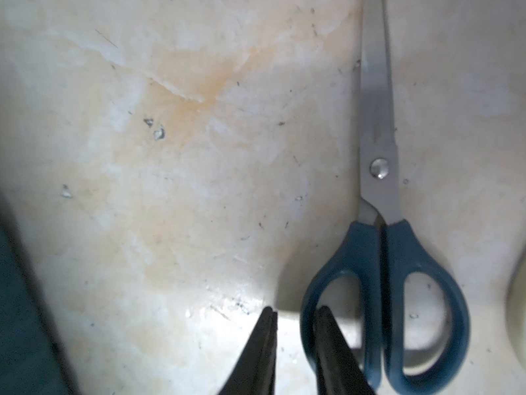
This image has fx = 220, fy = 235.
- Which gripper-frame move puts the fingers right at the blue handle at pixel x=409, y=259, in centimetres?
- right 4.8 cm, up 2.6 cm, forward 0.6 cm
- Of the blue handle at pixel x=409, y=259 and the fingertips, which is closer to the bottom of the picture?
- the fingertips
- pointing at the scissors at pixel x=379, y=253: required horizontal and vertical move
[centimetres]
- right 3.7 cm, up 2.7 cm
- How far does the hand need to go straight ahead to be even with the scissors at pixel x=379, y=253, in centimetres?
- about 0.8 cm
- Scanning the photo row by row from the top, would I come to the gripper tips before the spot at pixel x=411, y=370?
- yes
